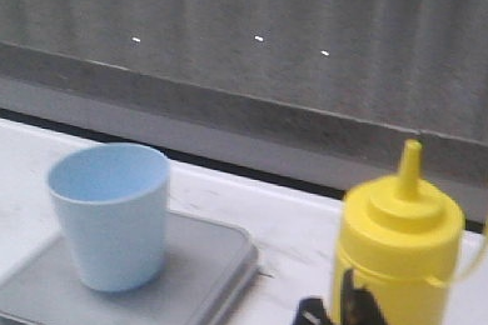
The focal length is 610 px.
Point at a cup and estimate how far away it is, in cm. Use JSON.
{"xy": [109, 189], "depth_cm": 41.5}
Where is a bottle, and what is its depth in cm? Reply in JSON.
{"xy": [401, 231], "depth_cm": 28.8}
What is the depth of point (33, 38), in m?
0.667
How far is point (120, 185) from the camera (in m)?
0.416
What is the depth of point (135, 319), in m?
0.395
